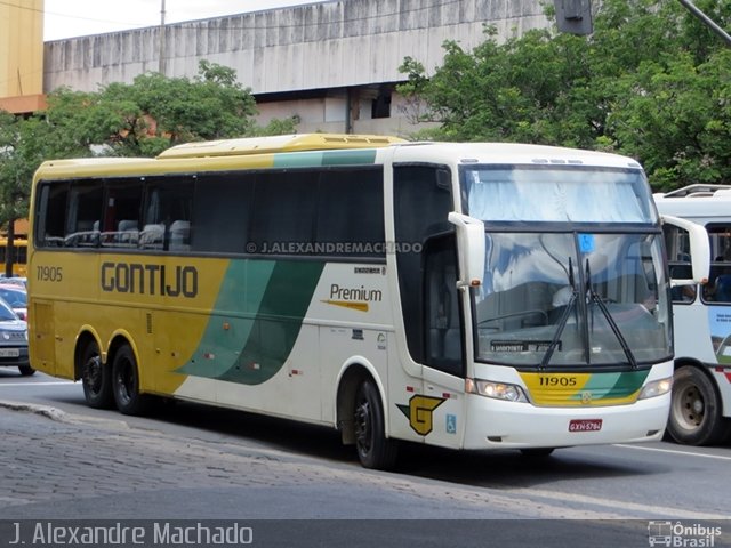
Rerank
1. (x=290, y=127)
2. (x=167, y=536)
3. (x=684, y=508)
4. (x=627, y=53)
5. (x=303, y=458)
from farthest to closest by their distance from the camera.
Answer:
1. (x=290, y=127)
2. (x=627, y=53)
3. (x=303, y=458)
4. (x=684, y=508)
5. (x=167, y=536)

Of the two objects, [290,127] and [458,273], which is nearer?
[458,273]

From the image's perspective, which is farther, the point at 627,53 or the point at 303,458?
the point at 627,53

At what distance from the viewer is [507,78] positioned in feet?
118

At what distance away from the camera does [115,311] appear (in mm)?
19719

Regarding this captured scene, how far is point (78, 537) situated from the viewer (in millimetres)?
8688

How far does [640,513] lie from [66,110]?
44.5m

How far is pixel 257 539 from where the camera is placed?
8.78 m

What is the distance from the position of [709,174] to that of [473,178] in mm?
15071

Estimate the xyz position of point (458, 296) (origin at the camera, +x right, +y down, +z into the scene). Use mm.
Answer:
(844, 202, 13188)

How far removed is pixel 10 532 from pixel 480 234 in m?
5.22

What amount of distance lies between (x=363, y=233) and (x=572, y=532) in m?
5.58

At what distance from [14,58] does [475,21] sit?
29.2 meters

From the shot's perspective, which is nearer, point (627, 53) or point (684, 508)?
point (684, 508)

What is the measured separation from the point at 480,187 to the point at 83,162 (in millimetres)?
9222

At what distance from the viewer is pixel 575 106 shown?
34.2m

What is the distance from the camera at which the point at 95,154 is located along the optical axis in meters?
53.9

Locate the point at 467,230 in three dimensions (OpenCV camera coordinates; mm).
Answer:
(878, -378, 12492)

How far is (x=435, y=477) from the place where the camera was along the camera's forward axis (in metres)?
14.3

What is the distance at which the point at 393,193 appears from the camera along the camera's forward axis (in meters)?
14.2

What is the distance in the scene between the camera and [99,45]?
215 feet

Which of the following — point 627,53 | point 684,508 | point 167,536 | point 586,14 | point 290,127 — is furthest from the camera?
point 290,127

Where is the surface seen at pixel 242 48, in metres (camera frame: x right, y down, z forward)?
(-5.07, -9.31, 60.06)
